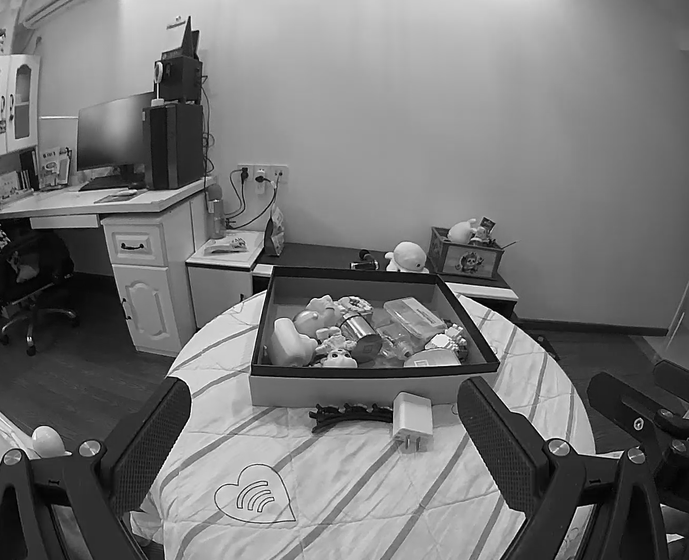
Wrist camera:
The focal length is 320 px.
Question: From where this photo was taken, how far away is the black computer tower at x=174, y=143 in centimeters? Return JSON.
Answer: {"result_cm": 108.3}

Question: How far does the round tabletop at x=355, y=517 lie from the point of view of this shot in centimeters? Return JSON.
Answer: {"result_cm": 21.7}

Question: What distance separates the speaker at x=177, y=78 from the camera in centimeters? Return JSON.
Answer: {"result_cm": 100.8}

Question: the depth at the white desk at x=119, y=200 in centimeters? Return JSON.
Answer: {"result_cm": 103.1}

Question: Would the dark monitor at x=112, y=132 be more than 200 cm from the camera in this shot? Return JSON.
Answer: {"result": false}

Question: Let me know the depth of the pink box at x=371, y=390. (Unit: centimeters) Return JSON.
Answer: {"result_cm": 32.6}

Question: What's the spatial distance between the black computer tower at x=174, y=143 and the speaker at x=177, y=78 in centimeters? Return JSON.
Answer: {"result_cm": 29.5}

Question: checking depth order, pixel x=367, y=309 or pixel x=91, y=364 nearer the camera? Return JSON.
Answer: {"result": "pixel x=367, y=309"}

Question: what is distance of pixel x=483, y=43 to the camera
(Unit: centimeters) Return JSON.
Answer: {"result_cm": 116.3}

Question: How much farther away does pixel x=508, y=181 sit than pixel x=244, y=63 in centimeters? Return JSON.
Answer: {"result_cm": 25.0}

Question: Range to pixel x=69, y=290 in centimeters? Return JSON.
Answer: {"result_cm": 163.1}

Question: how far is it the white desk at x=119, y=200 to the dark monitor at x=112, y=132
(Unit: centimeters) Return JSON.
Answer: {"result_cm": 52.7}

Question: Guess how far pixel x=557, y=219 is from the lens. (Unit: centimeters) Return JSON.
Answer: {"result_cm": 154.1}

